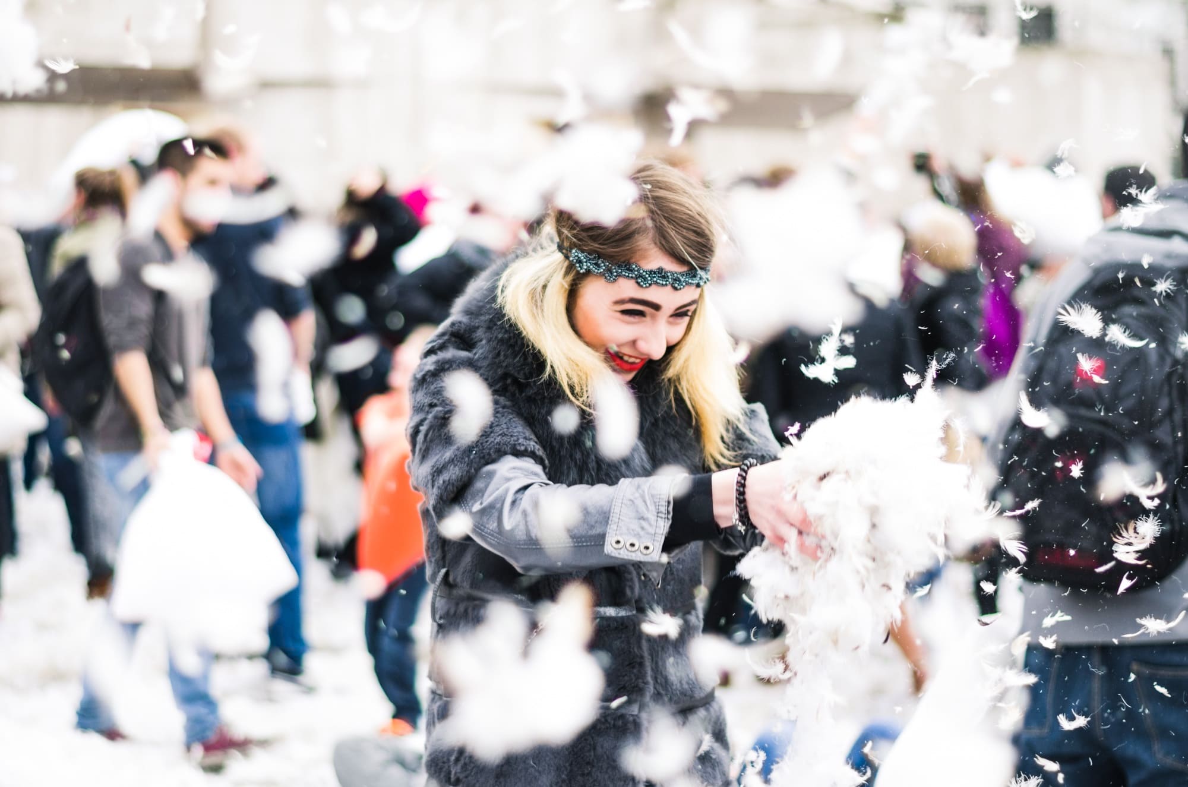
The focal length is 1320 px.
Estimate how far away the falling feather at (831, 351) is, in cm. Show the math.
Edges: (842, 320), (801, 371)
Actual size ≈ 22.3 cm
Size in pixels = sqrt((842 - 801)^2 + (371 - 320)^2) = 65 px
Distance from the camera = focal length * actual size / size in pixels = 1320 * 22.3 / 65 = 452.9 cm
